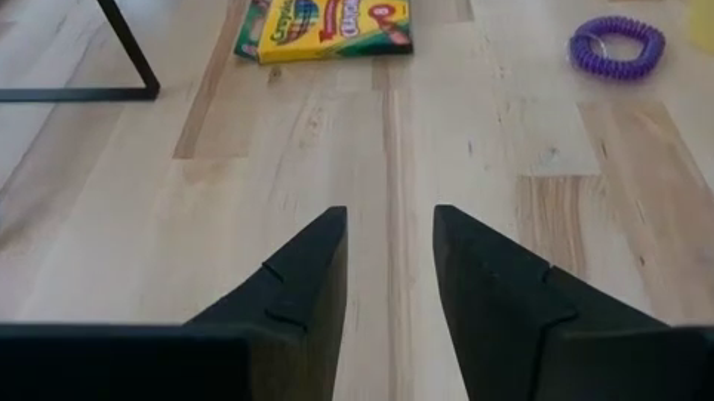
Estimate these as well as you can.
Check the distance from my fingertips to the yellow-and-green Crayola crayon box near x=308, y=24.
23.0 cm

